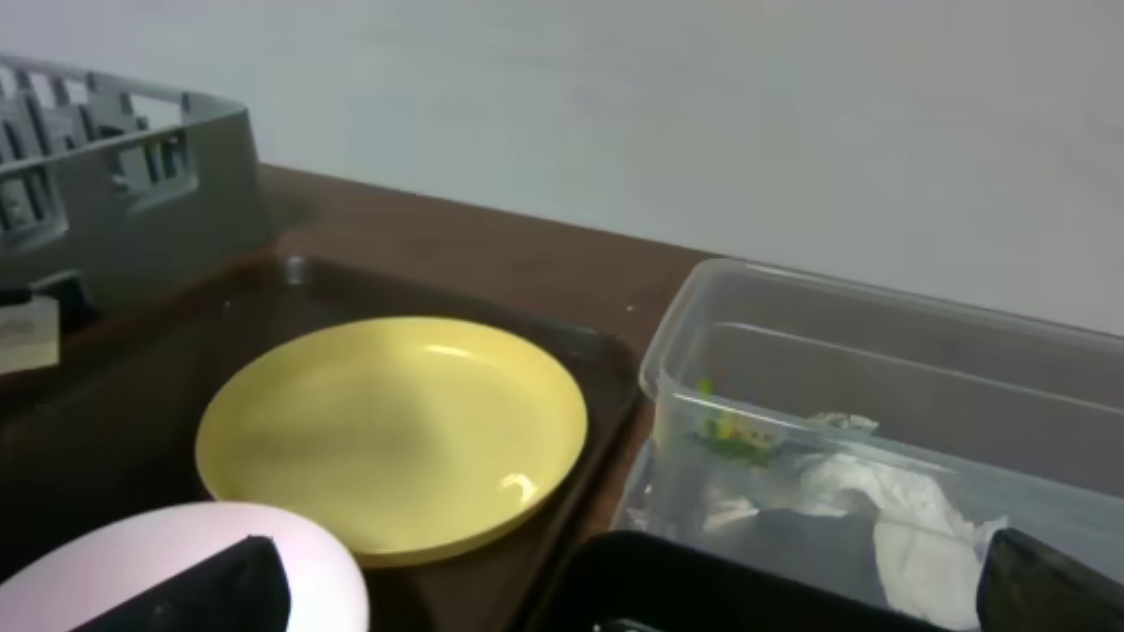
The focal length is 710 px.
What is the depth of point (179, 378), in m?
0.39
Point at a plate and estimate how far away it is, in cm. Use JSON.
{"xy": [396, 428], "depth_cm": 36.8}
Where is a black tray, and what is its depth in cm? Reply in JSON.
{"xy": [723, 624], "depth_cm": 27.0}
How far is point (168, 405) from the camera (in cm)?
36.9
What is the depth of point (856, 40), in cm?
51.8
